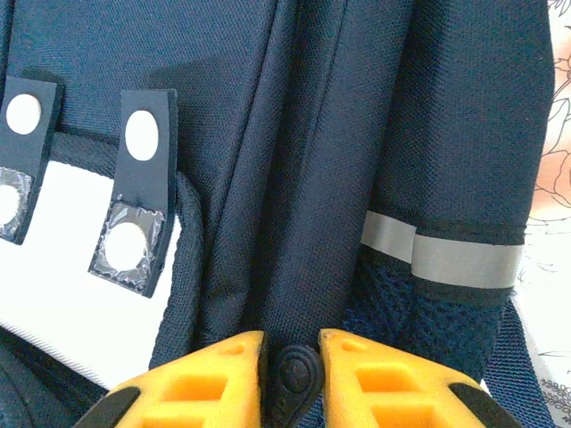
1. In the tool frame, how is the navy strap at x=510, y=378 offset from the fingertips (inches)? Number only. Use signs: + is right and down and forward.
+3.1, +1.3, +0.6
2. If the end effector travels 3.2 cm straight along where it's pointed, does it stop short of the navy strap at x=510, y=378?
Nope.
